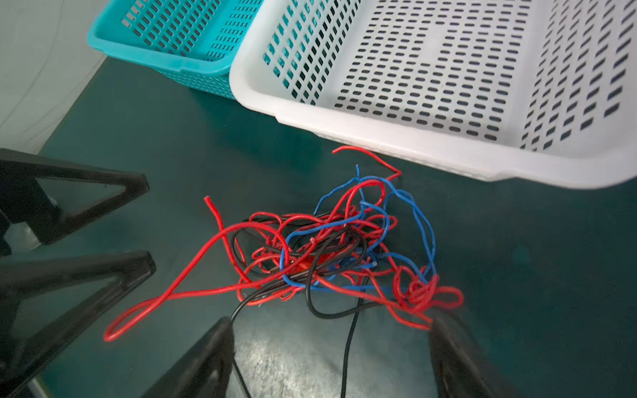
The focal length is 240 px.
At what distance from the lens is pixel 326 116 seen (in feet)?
0.519

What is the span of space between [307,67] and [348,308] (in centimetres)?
22.7

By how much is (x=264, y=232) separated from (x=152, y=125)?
0.912 ft

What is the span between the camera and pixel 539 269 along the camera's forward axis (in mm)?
181

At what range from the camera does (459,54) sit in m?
0.251

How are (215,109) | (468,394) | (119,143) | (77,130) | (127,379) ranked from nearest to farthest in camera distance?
(468,394) < (127,379) < (215,109) < (119,143) < (77,130)

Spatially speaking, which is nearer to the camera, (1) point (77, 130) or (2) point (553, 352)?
(2) point (553, 352)

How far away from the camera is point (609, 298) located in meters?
0.162

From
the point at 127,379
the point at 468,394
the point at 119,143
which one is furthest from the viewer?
the point at 119,143

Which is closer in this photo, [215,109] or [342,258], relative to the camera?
[342,258]

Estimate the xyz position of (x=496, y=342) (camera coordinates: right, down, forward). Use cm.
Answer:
(13.5, 10.2, 17.7)

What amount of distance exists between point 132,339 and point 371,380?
26.6 cm

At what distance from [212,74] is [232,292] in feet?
0.654

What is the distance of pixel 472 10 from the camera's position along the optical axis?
25.9cm

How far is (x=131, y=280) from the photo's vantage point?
136 millimetres

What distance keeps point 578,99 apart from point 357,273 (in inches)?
7.85

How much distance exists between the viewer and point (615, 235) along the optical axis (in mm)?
170

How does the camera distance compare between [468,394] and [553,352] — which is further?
[553,352]

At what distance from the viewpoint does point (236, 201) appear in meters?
0.294

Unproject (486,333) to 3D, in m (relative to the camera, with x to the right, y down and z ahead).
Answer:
(0.130, 0.097, 0.181)

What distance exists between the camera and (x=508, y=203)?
200 mm

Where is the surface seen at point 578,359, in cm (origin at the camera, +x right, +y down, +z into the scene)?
(18.1, 10.5, 15.9)

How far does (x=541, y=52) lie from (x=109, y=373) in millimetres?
541
